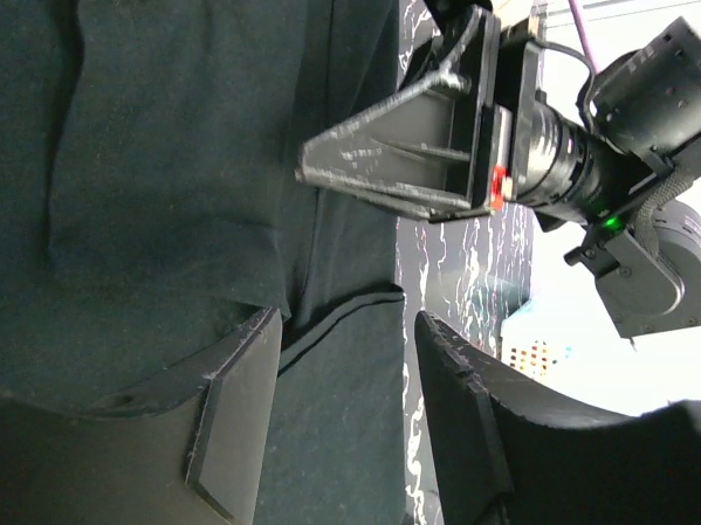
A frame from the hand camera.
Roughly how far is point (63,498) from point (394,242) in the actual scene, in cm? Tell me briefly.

About 30.6 centimeters.

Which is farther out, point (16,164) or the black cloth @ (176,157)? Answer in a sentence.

The black cloth @ (176,157) is deeper.

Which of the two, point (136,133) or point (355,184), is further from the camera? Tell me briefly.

Point (355,184), I'd say.

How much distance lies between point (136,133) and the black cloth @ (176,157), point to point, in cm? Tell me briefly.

Approximately 1.8 centimeters.

